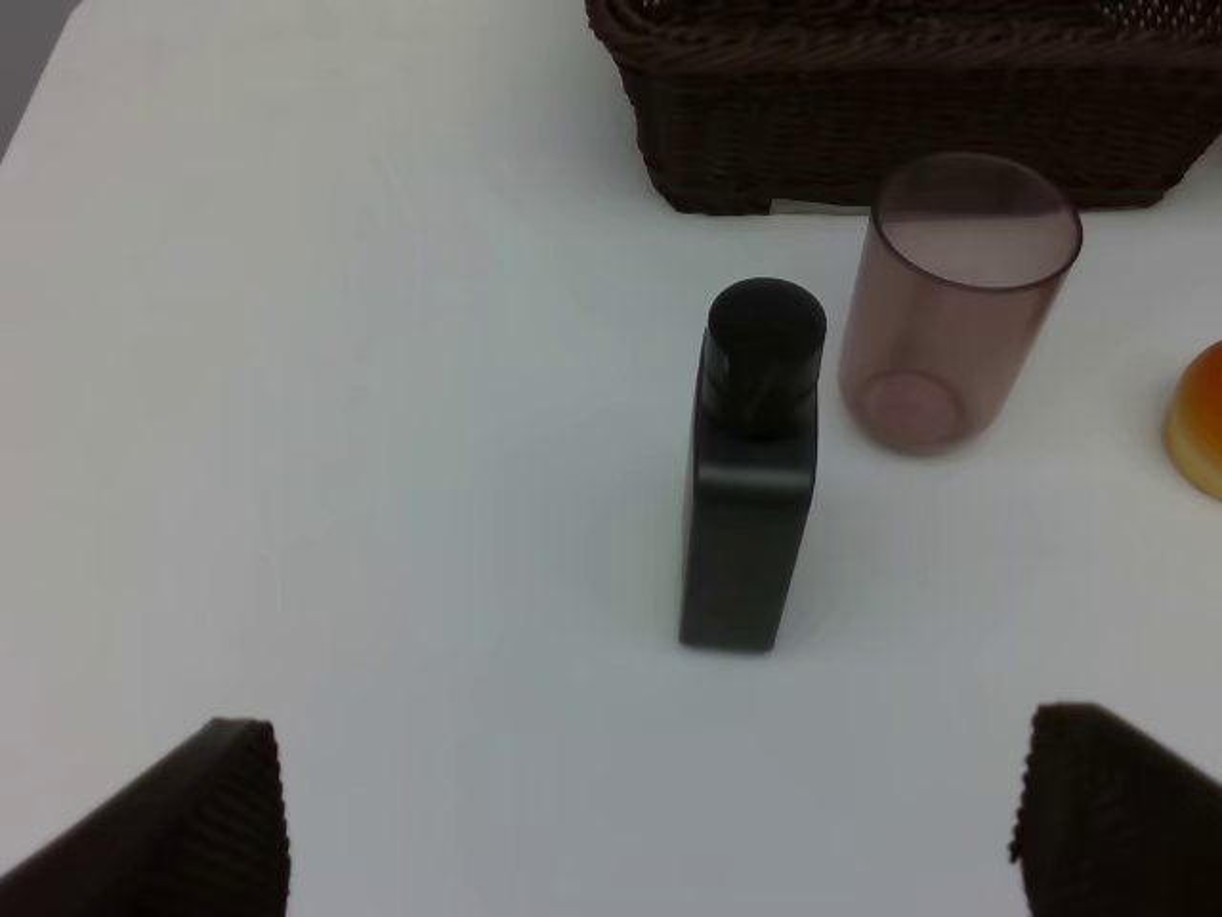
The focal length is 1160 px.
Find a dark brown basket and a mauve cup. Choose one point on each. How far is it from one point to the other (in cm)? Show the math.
Dark brown basket: pixel (898, 98), depth ≈ 44.5 cm
Mauve cup: pixel (955, 295), depth ≈ 36.1 cm
Gap across the image ≈ 8.7 cm
Depth gap = 44.5 - 36.1 = 8.4 cm
Distance = √(gap across the image² + depth gap²) = √(8.7² + 8.4²) = 12.1 cm
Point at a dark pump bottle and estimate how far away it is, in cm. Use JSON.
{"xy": [755, 469], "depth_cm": 31.3}
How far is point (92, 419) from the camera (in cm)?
43.8
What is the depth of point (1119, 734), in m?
0.110
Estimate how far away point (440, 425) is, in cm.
44.0
